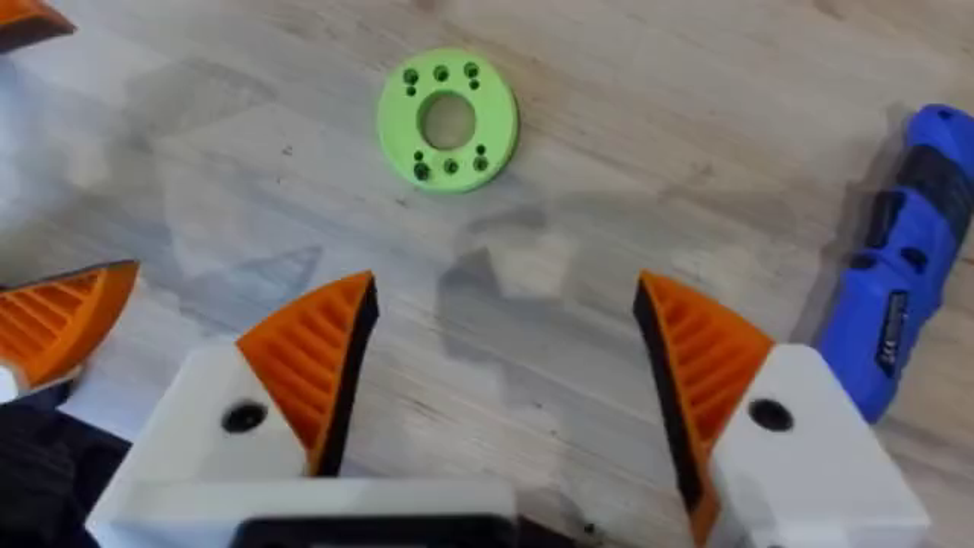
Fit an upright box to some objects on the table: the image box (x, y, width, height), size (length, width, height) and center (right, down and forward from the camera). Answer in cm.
green plastic ring: [377, 49, 142, 144]; [8.7, 8.6, 2.1]; [-2.4, -9.7, 36.0] cm

